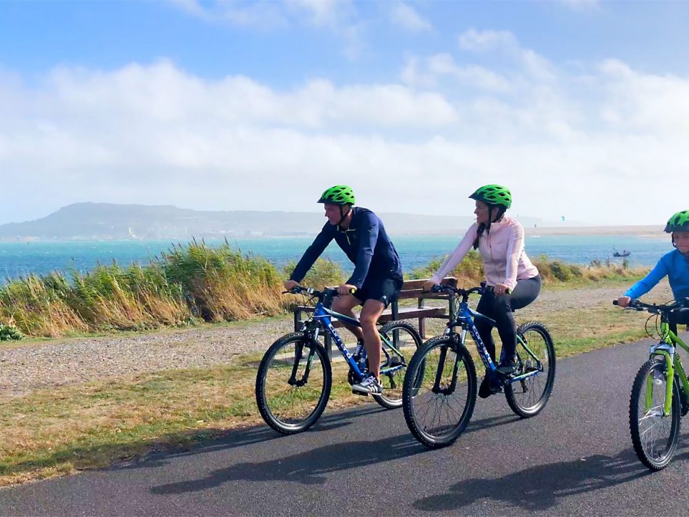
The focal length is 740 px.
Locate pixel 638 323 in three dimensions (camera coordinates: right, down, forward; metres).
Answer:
(5.09, 1.12, 13.00)

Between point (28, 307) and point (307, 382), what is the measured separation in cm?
1035

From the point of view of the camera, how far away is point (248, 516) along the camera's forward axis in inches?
168

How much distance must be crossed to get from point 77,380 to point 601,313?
1051 centimetres

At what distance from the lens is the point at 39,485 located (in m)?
4.77

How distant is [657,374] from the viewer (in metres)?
5.11

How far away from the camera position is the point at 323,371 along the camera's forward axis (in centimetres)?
620

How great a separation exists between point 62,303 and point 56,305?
15cm

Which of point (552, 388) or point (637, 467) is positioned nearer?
point (637, 467)

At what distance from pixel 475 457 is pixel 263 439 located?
1.66 m

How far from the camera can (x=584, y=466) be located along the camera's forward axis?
5.18 m

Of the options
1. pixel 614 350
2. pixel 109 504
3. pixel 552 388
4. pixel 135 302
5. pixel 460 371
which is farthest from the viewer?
pixel 135 302

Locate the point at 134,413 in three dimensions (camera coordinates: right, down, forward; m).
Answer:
(-1.90, 1.40, 6.68)

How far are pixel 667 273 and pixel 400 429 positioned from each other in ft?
8.02

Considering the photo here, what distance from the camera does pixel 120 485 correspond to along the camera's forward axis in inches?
188

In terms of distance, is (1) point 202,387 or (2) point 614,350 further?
(2) point 614,350

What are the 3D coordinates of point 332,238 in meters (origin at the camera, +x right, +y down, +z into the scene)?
(-0.11, -0.17, 6.54)

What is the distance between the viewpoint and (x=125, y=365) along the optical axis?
977 centimetres

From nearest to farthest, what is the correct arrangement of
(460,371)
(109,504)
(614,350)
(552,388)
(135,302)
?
(109,504) < (460,371) < (552,388) < (614,350) < (135,302)

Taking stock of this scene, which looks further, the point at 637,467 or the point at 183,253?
the point at 183,253

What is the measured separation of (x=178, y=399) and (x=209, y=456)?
6.58 ft

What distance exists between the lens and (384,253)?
637cm

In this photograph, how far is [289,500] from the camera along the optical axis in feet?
14.8
